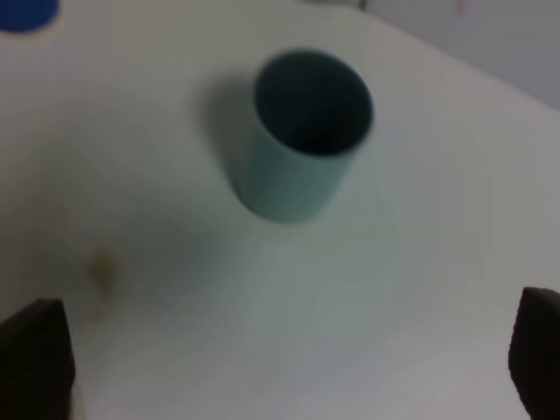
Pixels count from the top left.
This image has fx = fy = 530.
Projected onto the approach axis, the distance from the fingertips to the teal cup at pixel (302,141) comes to 23.8 centimetres.
